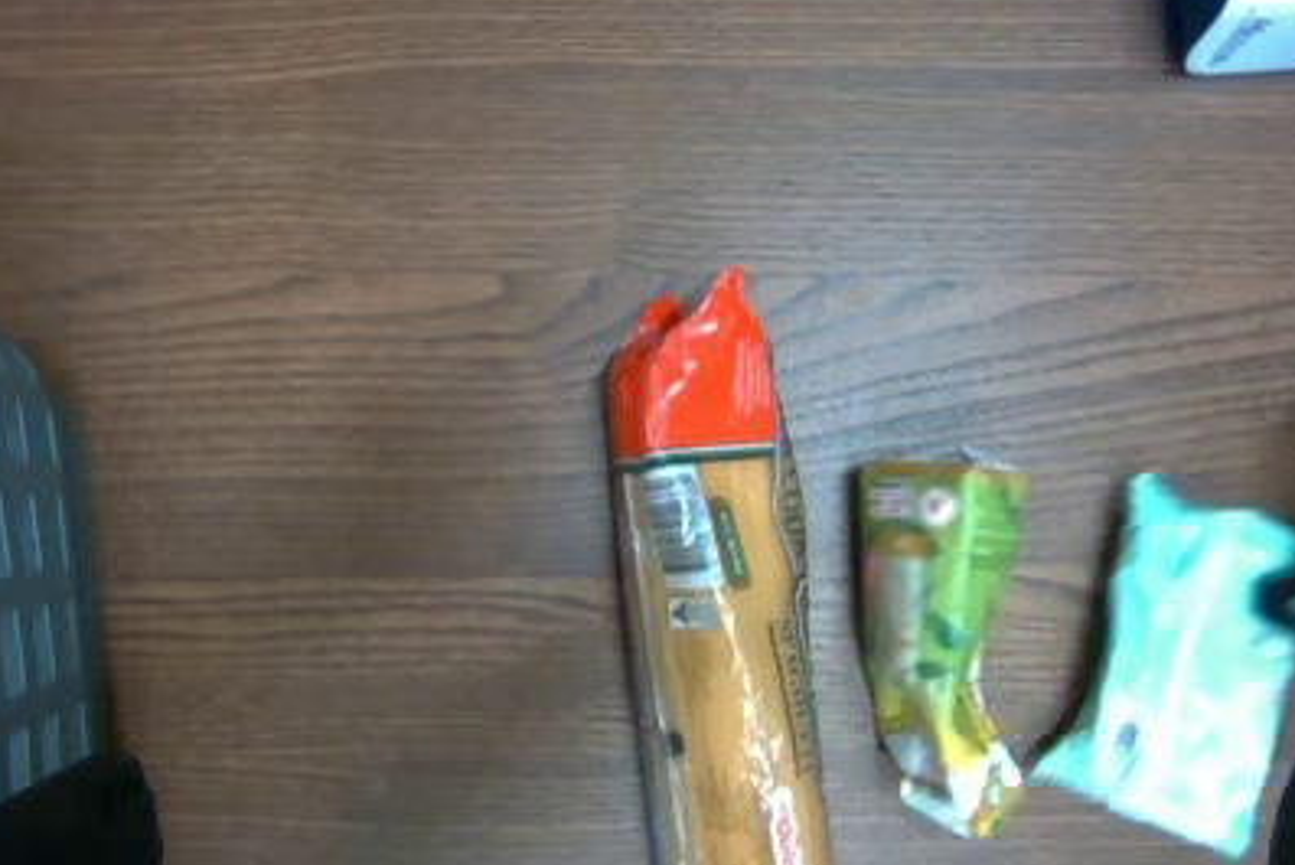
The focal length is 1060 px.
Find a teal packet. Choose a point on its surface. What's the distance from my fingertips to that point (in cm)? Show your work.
Where the fingertips would meet: pixel (690, 813), depth ≈ 9.5 cm
Teal packet: pixel (1166, 749), depth ≈ 41.3 cm
Ahead = object depth − fingertip depth = 41.3 − 9.5 = 31.8 cm
Right of the fingertips ≈ 18.3 cm
Down from the fingertips ≈ 8.8 cm
Straight-line distance = √(ahead² + right² + down²) = √(31.8² + 18.3² + 8.8²) = 37.7 cm
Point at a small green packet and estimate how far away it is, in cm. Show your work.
Pixel: (941, 510)
Edge pixels: (944, 461), (944, 827)
Size in pixels = 827 − 461 = 366 px
True size ≈ 13.2 cm
Distance = focal length × true size / size in pixels = 1060 × 13.2 / 366 = 38.2 cm
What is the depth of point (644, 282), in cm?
43.5
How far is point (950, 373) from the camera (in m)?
0.44
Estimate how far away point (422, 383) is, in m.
0.43
